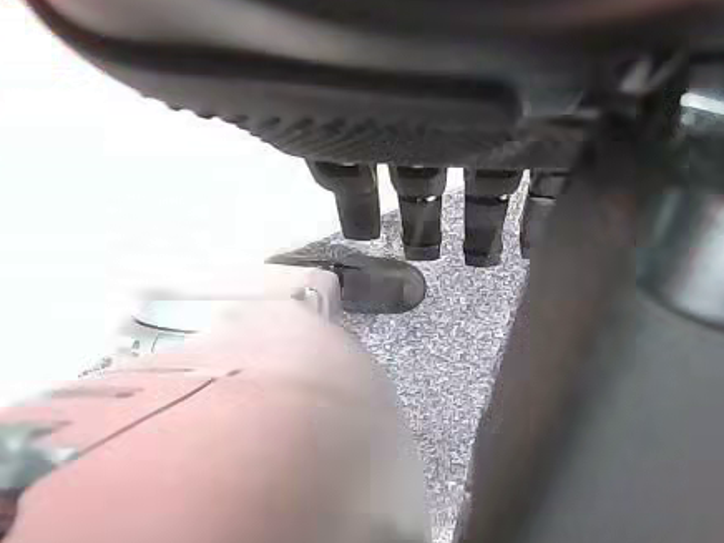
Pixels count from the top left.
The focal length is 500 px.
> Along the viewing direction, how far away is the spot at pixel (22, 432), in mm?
Estimated at 125 mm.
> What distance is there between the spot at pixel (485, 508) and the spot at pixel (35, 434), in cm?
The distance is about 10.3 cm.
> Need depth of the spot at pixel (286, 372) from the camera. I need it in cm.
That's 19.3 cm.
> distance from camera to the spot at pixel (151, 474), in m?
0.102 m.
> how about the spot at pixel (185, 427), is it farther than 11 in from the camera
nope
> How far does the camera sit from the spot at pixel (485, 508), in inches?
2.7 in or so.
